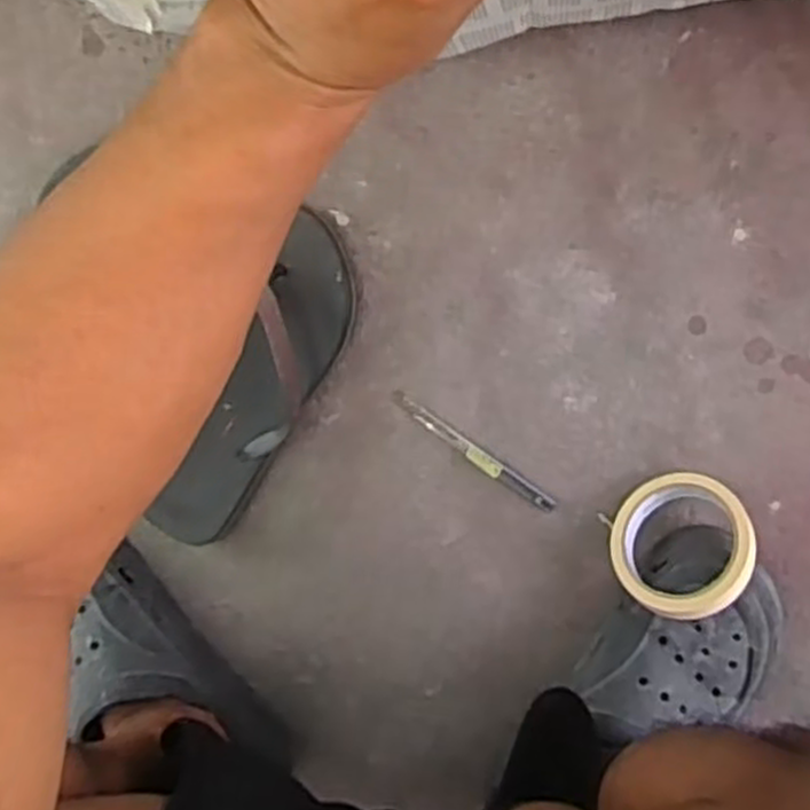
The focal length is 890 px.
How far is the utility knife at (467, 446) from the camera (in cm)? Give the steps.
Opposite edges: (396, 399), (554, 510)
Real span parallel to the image plane ≈ 14.6 cm
Span in the image = √((554 − 396)² + (510 − 399)²) = 193 px
Depth = focal length × real span ÷ span in the image = 890 × 14.6 ÷ 193 = 67.3 cm
